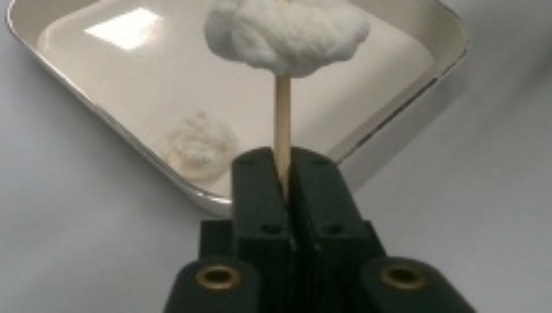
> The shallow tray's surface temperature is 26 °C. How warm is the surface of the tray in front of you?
The tray's surface is at 26 °C.
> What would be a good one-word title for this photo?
Fluffy
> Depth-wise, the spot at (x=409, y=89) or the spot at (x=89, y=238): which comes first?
the spot at (x=89, y=238)
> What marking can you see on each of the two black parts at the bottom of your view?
Each one has a round, brass-coloured ring around a dark hole.
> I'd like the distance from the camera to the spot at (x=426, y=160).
20.3 cm
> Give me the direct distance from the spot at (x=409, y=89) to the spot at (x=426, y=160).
3.7 cm
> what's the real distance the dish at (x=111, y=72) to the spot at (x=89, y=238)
7.7 cm
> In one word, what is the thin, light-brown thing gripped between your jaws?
Stick
